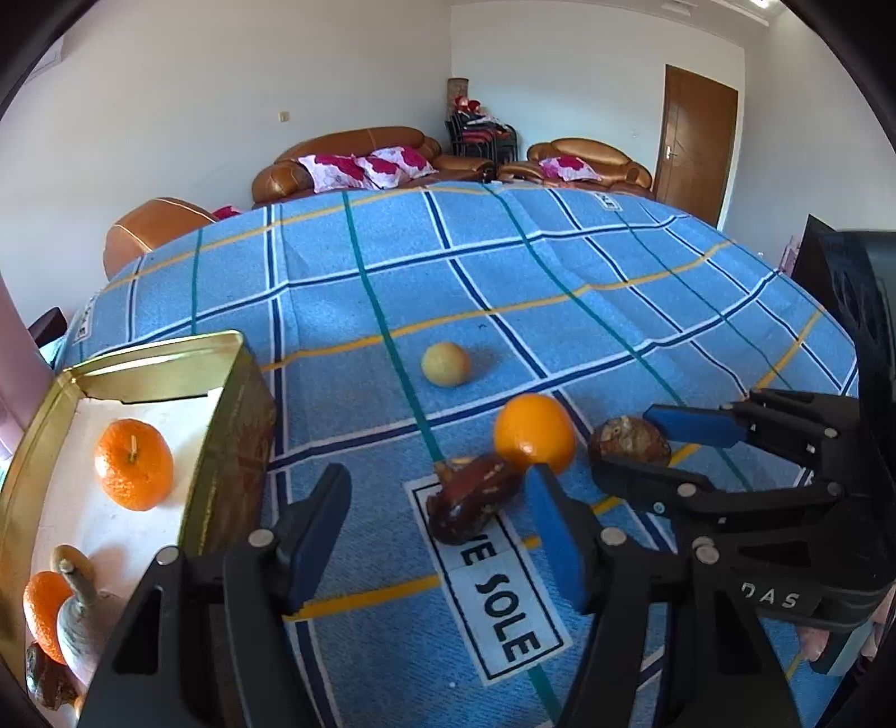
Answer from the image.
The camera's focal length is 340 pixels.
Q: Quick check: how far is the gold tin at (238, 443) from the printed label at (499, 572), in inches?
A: About 4.8 inches, straight-line.
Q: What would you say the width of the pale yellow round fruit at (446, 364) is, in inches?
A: That'd be about 1.1 inches.
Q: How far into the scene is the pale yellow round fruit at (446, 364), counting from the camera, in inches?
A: 7.4 inches from the camera.
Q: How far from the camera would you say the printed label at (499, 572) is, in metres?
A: I'd say 0.120 metres.
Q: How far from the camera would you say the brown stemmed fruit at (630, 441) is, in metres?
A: Its depth is about 0.133 metres.
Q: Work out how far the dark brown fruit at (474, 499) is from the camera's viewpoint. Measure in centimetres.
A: Approximately 11.3 centimetres.
